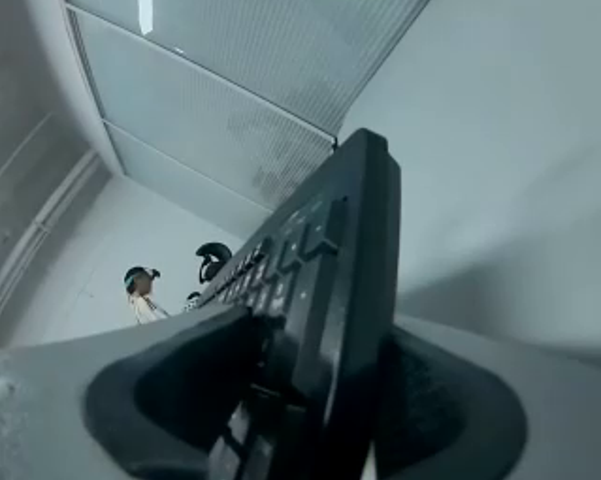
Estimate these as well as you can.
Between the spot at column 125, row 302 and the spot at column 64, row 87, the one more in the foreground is the spot at column 64, row 87.
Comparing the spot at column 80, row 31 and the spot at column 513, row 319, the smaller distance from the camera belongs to the spot at column 513, row 319.
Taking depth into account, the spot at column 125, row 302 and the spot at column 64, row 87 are 2.38 m apart.
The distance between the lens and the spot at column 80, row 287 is 2.99 m.
